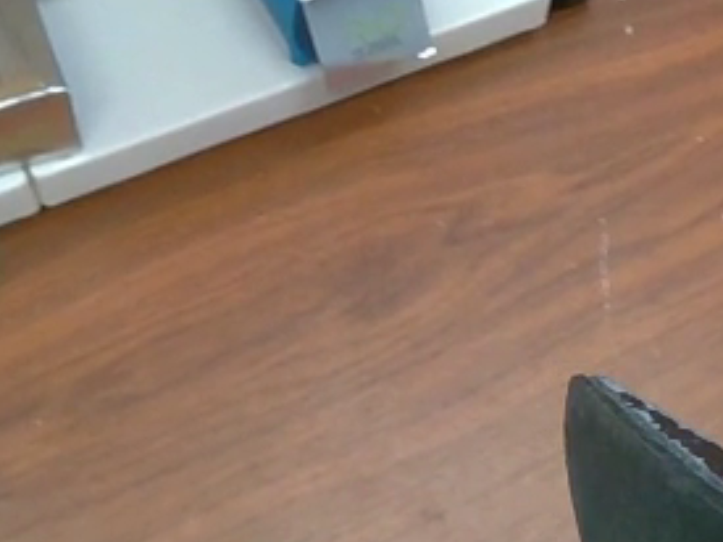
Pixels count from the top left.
[request] Now determine: the point at (590, 440) or the point at (719, 24), which is farther from the camera?
[reply] the point at (719, 24)
[request] How much distance lies between the point at (74, 135) and the point at (705, 422), point to point?
[reply] 25.6 cm
[request] Let me know whether the point at (400, 330) is farther from the camera than 18 cm. Return a boolean.
[reply] true
[request] Compared with the point at (684, 193), is the point at (74, 135) closer to the camera? Return a boolean.
[reply] true
[request] What is the depth value of the point at (705, 422)?
[reply] 38.7 cm
[request] Find the distance between the point at (182, 74) and the camera.
[reply] 39.9 cm
[request] If you measured straight from the point at (684, 193) to the point at (719, 24) with a ruler, what would you get?
[reply] 9.3 cm
[request] Let me check the distance from the point at (590, 440) to the point at (182, 74).
[reply] 29.7 cm
